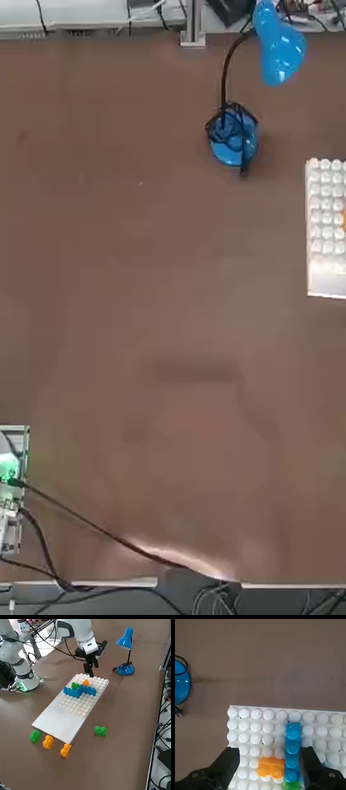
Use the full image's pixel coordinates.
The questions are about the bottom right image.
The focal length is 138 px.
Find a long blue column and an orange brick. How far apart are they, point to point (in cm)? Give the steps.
Long blue column: at (292, 743), depth ≈ 29.7 cm
Orange brick: at (270, 766), depth ≈ 31.6 cm
Difference across the image ≈ 7.5 cm
Depth difference = 31.6 - 29.7 = 1.9 cm
Total distance = sqrt(difference across the image^2 + depth difference^2) = sqrt(7.5^2 + 1.9^2) = 7.7 cm
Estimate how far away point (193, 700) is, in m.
0.406
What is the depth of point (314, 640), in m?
0.342
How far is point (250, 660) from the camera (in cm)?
37.1
